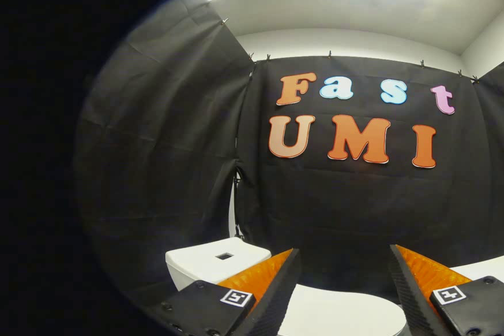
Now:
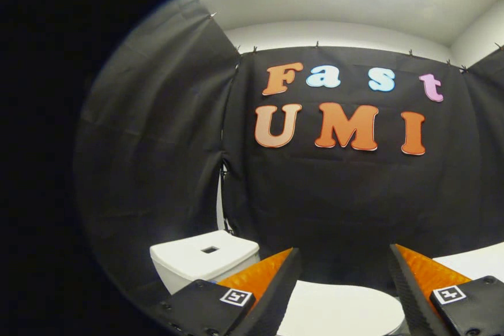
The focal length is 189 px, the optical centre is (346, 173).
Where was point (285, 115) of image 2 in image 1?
[298, 126]
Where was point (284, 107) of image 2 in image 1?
[298, 118]
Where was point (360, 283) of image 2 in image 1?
[366, 291]
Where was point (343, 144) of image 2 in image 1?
[355, 157]
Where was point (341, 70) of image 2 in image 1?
[353, 82]
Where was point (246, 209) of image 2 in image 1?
[258, 217]
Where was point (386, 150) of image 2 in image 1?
[397, 163]
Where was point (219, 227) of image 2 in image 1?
[231, 233]
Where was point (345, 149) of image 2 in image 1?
[357, 161]
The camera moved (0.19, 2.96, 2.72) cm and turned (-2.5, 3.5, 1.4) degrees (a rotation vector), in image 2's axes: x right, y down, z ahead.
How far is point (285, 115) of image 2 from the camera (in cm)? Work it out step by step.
Same point in image 1: (298, 126)
Lens distortion: too large to triangulate
Estimated depth: about 115.8 cm
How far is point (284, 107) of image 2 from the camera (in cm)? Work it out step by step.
Same point in image 1: (298, 118)
Lens distortion: too large to triangulate
Estimated depth: about 116.0 cm
